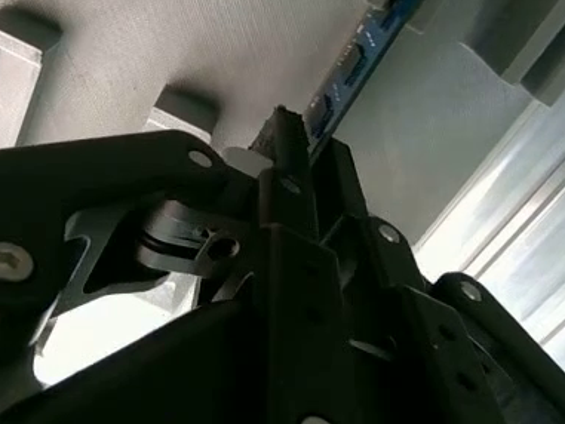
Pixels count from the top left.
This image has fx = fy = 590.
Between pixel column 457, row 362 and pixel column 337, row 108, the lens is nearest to pixel column 457, row 362.
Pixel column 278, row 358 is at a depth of 7.5 cm.
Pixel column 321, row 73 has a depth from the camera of 15.8 cm.
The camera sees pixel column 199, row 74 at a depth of 15.7 cm.
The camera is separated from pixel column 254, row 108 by 16.3 cm.
